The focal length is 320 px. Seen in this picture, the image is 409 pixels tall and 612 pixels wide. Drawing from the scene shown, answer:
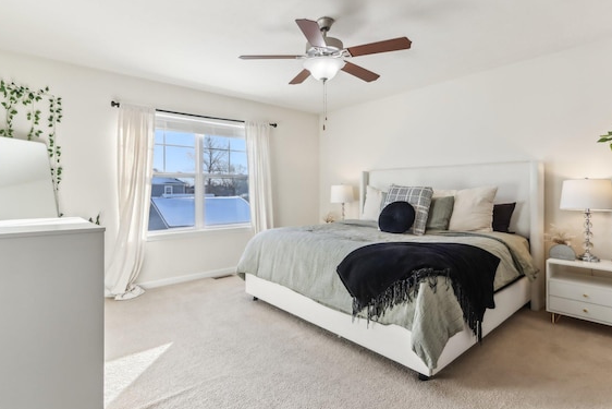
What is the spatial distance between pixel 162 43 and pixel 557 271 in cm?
403

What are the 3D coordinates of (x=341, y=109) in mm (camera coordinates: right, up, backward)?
(551, 1493, -5072)

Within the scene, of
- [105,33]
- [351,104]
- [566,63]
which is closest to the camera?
[105,33]

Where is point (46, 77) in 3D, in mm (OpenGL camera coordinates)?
(-2536, 1233, -3056)

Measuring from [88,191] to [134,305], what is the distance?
129 cm

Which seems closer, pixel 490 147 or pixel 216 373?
pixel 216 373

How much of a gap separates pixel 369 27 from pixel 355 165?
2524mm

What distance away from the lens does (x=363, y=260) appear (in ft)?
7.08

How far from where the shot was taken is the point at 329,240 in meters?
2.62

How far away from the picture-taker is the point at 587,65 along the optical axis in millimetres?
2929

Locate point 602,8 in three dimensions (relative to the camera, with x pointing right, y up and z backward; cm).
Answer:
(211, 140, -233)

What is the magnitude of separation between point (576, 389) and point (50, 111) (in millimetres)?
4622

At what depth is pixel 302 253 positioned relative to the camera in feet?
8.67

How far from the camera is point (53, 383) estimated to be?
3.66 feet

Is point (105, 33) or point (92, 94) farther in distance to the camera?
point (92, 94)

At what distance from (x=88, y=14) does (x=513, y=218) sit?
4137 millimetres

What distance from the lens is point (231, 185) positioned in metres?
4.53

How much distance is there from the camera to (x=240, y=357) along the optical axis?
7.25ft

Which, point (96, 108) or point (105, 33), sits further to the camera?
point (96, 108)

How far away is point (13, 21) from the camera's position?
2.36m

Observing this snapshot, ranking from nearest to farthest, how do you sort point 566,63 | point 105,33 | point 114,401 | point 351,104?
point 114,401 → point 105,33 → point 566,63 → point 351,104

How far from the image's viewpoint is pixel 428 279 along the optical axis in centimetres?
186

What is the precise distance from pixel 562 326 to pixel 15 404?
350 centimetres
